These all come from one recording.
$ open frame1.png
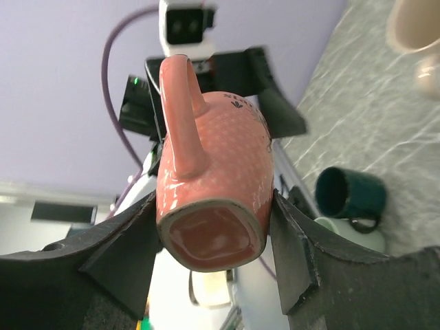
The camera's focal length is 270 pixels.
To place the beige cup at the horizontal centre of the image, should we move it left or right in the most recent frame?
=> left
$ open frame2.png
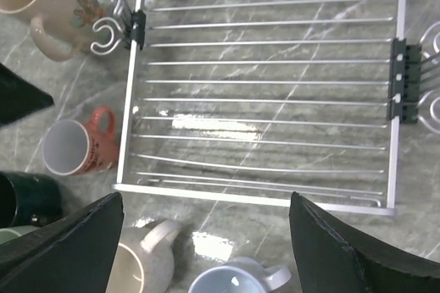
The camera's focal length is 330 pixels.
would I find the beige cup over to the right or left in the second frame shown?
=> left
